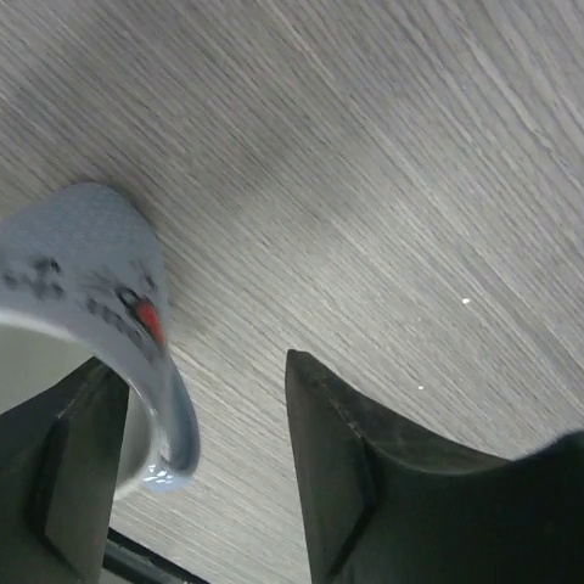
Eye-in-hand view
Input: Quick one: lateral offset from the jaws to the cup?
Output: 3.2 cm left
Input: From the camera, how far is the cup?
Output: roughly 10.9 cm
